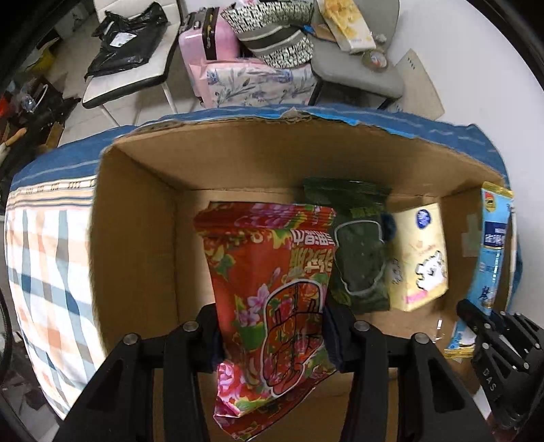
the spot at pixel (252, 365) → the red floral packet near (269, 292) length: 0.03 m.
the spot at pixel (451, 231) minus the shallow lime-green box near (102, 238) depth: Not in frame.
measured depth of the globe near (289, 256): Not found.
